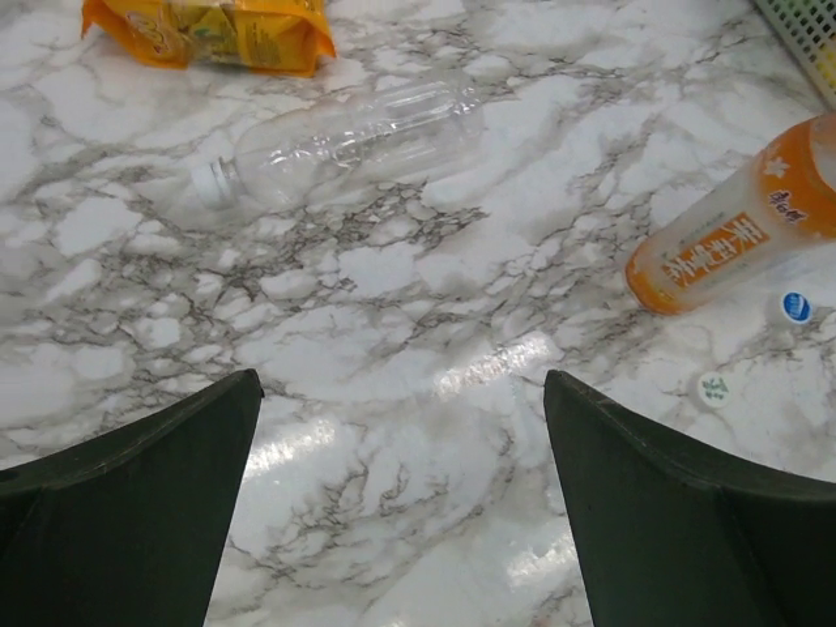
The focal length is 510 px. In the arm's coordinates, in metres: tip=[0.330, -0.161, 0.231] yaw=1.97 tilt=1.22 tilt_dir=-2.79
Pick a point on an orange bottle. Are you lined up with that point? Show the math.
Orange bottle: pixel (773, 209)
Going straight down, the gripper lands at: (375, 450)
Offset right in the picture: about 0.199 m
Offset up in the picture: about 0.108 m
Picture right, in the arm's axes = (cos(yaw), sin(yaw)) = (cos(1.97), sin(1.97)) = (-0.389, 0.921)
Picture up, in the arm's axes = (-sin(yaw), cos(yaw)) = (-0.921, -0.389)
Move = offset right * picture right + offset up * picture up = 0.199 * (-0.389, 0.921) + 0.108 * (-0.921, -0.389) = (-0.177, 0.141) m
New position = tip + move = (0.330, -0.161) + (-0.177, 0.141) = (0.153, -0.020) m
Length of the move = sqrt((-0.177)^2 + 0.141^2) = 0.226 m
Lined up (within 0.02 m)? 0.226 >= 0.02, so no
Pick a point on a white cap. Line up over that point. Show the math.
White cap: pixel (210, 182)
Going straight down, the gripper lands at: (375, 450)
Offset right in the picture: about -0.116 m
Offset up in the picture: about 0.170 m
Picture right, in the arm's axes = (cos(yaw), sin(yaw)) = (cos(1.97), sin(1.97)) = (-0.389, 0.921)
Picture up, in the arm's axes = (-sin(yaw), cos(yaw)) = (-0.921, -0.389)
Move = offset right * picture right + offset up * picture up = -0.116 * (-0.389, 0.921) + 0.170 * (-0.921, -0.389) = (-0.111, -0.173) m
New position = tip + move = (0.330, -0.161) + (-0.111, -0.173) = (0.219, -0.334) m
Length of the move = sqrt((-0.111)^2 + (-0.173)^2) = 0.206 m
Lined up to begin with (within 0.02 m)? 0.206 >= 0.02, so no
